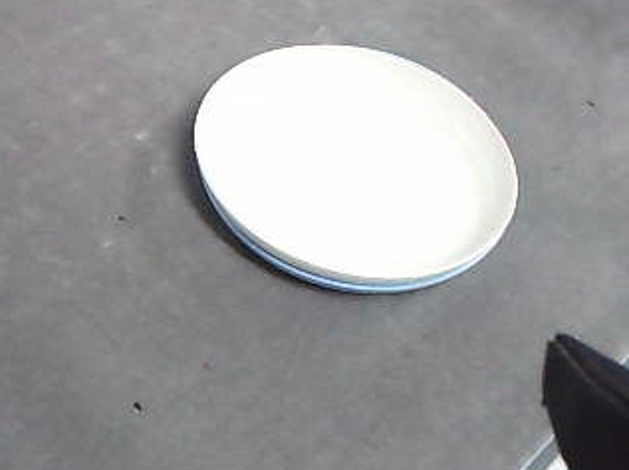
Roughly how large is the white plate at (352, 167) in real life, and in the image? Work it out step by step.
True span: about 19.7 cm
Edge pixels: (201, 168), (514, 168)
Span in pixels = 514 - 201 = 313 px
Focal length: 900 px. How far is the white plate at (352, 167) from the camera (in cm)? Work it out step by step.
Depth = focal length * true span / span in pixels = 900 * 19.7 / 313 = 56.6 cm
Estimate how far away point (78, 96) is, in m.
0.61
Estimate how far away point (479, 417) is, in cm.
48.2
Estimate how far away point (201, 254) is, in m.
0.54
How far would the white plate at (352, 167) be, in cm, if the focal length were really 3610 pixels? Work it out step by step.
Depth = focal length * true span / span in pixels = 3610 * 19.7 / 313 = 227.2 cm
